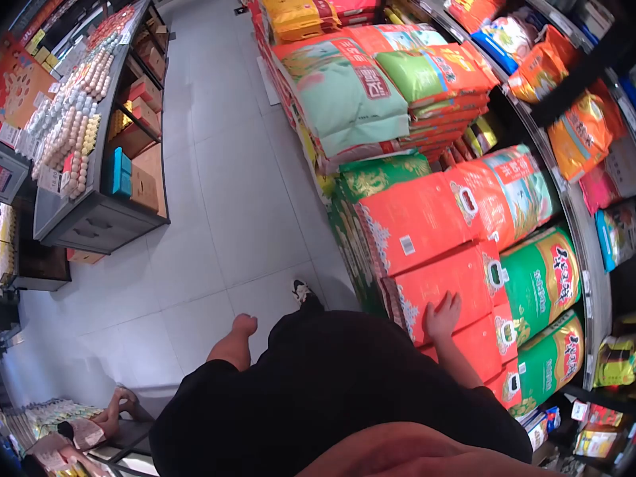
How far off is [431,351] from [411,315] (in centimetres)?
17.5

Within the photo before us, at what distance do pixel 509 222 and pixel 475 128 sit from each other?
2.336ft

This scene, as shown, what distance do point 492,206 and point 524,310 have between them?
42.0 cm

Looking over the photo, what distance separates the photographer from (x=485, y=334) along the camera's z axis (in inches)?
25.66

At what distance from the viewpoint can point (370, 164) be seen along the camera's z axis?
0.97 metres

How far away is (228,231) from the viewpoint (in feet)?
5.45

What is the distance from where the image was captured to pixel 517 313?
650mm

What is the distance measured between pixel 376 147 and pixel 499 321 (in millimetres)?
871

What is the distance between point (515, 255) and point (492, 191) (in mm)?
255

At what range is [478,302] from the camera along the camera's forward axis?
679 millimetres

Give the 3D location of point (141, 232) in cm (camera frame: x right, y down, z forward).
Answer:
(-145.3, -5.1, 163.7)

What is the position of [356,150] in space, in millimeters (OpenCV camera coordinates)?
(167, -379, 1004)

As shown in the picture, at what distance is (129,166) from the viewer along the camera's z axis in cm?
131.3

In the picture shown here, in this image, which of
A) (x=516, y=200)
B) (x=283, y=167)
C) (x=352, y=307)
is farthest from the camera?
(x=283, y=167)

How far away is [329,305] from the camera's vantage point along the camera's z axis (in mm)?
1462

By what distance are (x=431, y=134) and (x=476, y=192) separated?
0.43m

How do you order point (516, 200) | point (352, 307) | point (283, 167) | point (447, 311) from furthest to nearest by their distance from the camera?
point (283, 167) → point (352, 307) → point (516, 200) → point (447, 311)

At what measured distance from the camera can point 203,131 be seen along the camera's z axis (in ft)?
6.11

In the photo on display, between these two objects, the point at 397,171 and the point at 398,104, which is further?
the point at 397,171

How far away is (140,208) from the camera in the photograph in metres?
1.46

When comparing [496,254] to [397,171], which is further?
[397,171]

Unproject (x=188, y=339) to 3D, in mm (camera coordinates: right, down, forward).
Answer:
(-973, 756, 1535)
